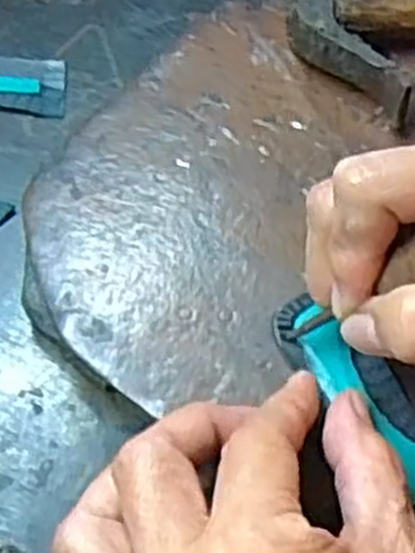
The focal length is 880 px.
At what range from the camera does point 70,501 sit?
28.7 cm

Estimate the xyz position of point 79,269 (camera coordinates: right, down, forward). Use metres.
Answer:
(-0.045, -0.003, 0.313)

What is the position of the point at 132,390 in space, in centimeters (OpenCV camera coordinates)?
(-2.4, 3.7, 28.7)

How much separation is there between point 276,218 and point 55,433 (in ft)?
0.361

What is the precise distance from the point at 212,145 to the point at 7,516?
156mm

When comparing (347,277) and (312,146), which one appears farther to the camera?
(312,146)

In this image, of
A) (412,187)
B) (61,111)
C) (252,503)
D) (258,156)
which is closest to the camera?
(252,503)

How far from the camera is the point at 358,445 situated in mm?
251

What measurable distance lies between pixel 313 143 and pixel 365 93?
3.5cm

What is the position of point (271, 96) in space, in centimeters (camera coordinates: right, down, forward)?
(2.7, -7.5, 36.4)

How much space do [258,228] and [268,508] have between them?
0.433 ft

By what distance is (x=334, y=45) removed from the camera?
353 mm

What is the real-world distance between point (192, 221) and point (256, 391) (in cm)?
7.4

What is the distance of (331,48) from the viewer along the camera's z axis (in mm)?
354

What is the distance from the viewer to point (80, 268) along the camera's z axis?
1.028ft

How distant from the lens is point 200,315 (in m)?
0.302

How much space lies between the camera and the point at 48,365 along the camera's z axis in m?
0.312

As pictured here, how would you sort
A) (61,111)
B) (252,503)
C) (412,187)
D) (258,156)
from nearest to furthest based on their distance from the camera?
(252,503)
(412,187)
(258,156)
(61,111)

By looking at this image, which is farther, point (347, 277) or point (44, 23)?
point (44, 23)

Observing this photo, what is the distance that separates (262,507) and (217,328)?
3.70 inches

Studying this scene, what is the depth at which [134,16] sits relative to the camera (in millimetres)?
420

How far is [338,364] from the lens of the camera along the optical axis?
11.32 inches

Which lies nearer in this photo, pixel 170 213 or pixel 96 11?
pixel 170 213
